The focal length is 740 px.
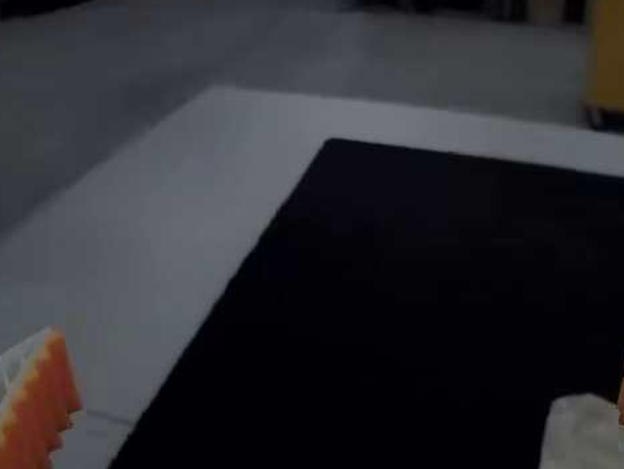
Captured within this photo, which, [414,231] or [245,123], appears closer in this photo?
[414,231]

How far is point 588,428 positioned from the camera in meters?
0.422

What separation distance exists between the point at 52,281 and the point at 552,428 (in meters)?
0.411

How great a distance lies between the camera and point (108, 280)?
0.595 m

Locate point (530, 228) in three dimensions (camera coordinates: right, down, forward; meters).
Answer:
(0.215, -0.006, 0.704)

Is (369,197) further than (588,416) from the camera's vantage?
Yes

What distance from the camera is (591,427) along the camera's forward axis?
42.4 centimetres

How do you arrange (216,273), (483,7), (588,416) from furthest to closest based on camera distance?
(483,7), (216,273), (588,416)

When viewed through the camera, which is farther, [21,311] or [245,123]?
[245,123]

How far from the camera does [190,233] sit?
26.76 inches

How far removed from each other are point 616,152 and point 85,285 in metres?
0.756

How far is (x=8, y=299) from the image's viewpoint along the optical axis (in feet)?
1.823

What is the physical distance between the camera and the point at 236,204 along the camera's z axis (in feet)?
2.434

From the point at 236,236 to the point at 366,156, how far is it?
0.838 feet

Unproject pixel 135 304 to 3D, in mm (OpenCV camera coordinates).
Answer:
(-140, 55, 563)

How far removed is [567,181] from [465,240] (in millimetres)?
231

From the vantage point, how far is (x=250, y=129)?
975mm

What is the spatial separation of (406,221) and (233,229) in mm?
166

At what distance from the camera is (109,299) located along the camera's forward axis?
1.865 ft

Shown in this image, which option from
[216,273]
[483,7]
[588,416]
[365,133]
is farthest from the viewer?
[483,7]

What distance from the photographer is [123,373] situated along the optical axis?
484 millimetres

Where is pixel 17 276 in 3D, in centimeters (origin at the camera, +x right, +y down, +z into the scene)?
(-25.6, 3.6, 58.8)

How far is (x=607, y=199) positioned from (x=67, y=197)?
60.2 cm
